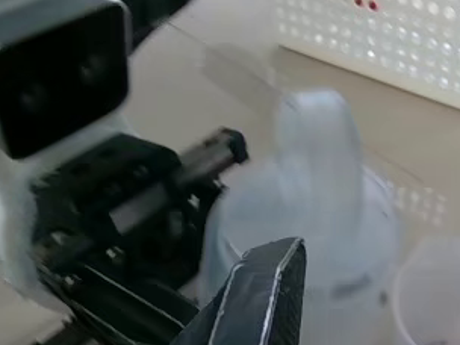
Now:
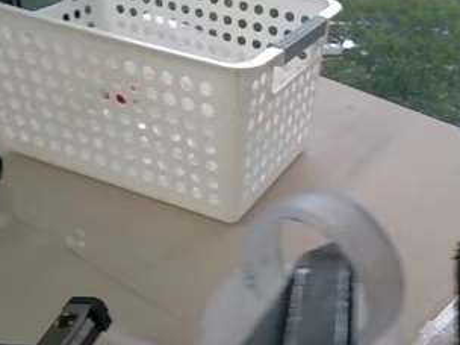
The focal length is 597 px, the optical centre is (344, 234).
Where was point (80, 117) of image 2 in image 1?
[347, 11]
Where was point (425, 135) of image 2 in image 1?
out of view
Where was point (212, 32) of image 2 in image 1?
out of view
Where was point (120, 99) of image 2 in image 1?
out of view
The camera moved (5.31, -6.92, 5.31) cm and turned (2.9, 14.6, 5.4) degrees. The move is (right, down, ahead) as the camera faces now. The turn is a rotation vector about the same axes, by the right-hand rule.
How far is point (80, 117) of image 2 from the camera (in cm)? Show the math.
Match in image 1: (347, 11)
Lens distortion: small
With the camera's turn undone = (347, 11) rotated by (-2.9, -14.6, -5.4) degrees = (173, 46)
Shift in x = 173 - 80 = 93 px
Pixels from centre = 173 - 344 = -171 px
Depth = (focal length * move right - pixels from centre * move ahead) / shift = (597 * 5.31 - (-171) * 5.31) / 93 = (3170.07 - (-908.01)) / 93 = 4078.08 / 93 = 43.9 cm
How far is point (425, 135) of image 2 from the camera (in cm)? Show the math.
Match in image 1: out of view, so can't triangulate
Depth by eye ≈ 57.2 cm
